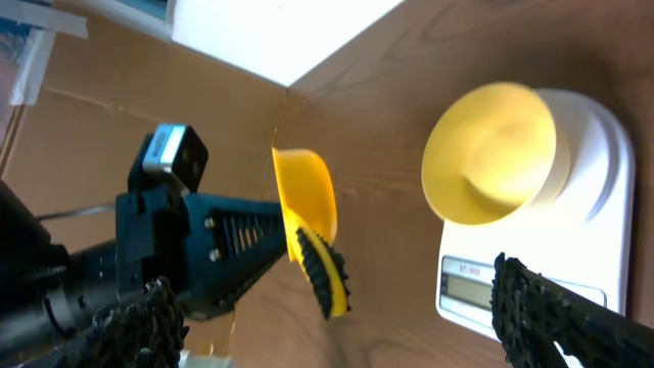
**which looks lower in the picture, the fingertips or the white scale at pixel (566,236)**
the fingertips

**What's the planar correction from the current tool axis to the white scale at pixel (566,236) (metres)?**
right: 0.181; down: 0.068

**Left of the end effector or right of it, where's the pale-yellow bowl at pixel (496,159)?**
right

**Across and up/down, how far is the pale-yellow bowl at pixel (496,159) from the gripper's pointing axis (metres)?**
right: 0.154; down: 0.034

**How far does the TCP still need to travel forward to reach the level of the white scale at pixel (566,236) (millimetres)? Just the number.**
137

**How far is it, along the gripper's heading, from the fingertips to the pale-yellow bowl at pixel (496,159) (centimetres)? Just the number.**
20.9

